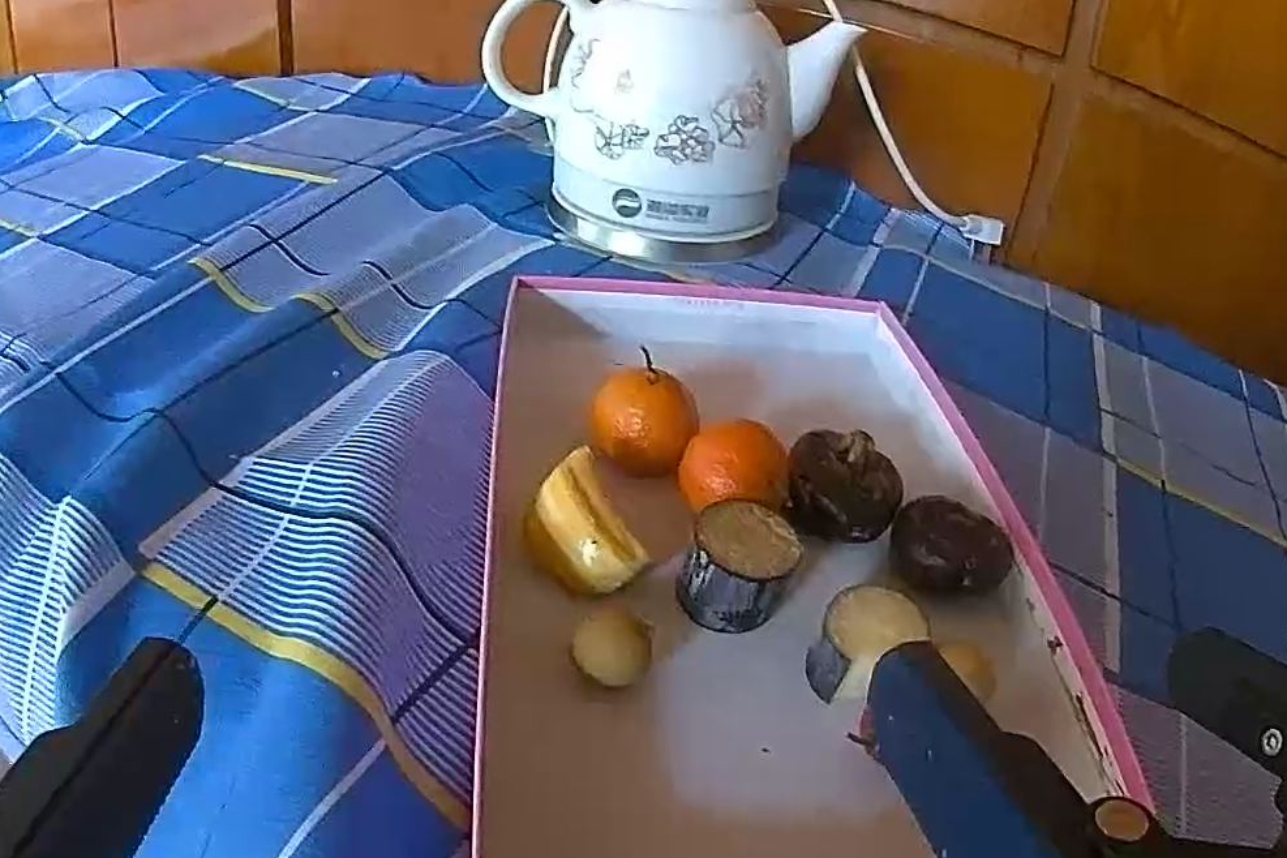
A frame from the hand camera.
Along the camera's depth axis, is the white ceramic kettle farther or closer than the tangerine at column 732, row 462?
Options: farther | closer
farther
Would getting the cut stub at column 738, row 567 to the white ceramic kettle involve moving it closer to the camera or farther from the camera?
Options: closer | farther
farther
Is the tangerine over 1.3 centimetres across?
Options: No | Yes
Yes
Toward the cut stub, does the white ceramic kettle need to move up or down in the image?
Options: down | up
down
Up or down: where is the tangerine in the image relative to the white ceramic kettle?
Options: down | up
down
